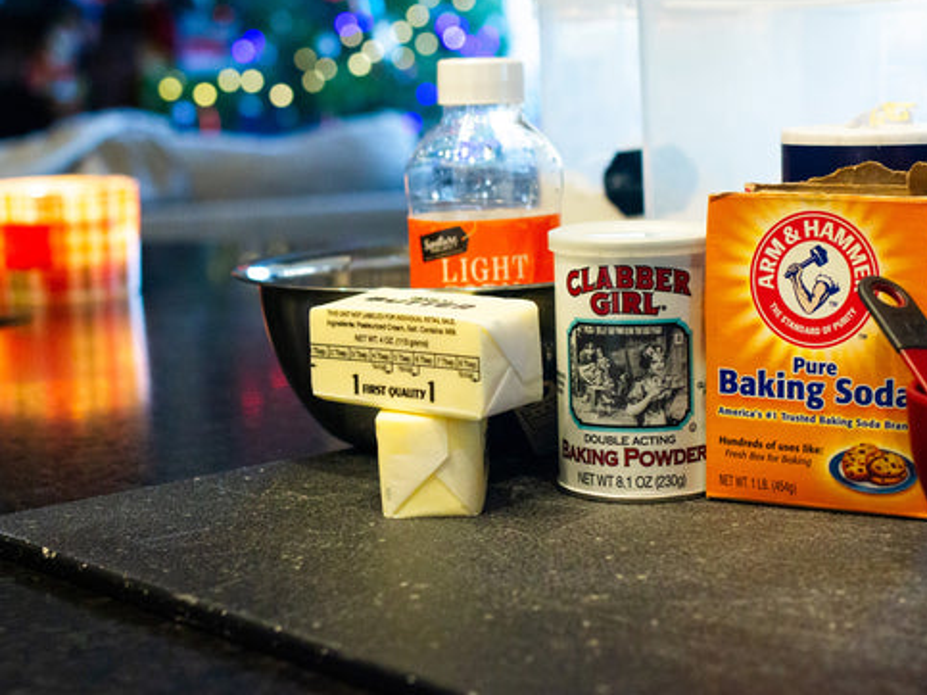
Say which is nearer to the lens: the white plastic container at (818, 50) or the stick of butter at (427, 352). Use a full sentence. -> Of the two, the white plastic container at (818, 50) and the stick of butter at (427, 352), the one nearest the camera is the stick of butter.
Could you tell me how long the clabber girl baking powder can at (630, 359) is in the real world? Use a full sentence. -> At full length, the clabber girl baking powder can at (630, 359) measures close to 10.2 cm.
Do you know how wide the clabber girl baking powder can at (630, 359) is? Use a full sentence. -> A gripper closing on the clabber girl baking powder can at (630, 359) needs an opening of about 5.4 cm.
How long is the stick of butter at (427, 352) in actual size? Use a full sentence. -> From one end to the other, the stick of butter at (427, 352) is roughly 8.4 cm.
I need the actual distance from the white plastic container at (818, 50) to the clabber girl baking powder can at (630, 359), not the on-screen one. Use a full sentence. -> Between the white plastic container at (818, 50) and the clabber girl baking powder can at (630, 359), the distance is 29.6 cm.
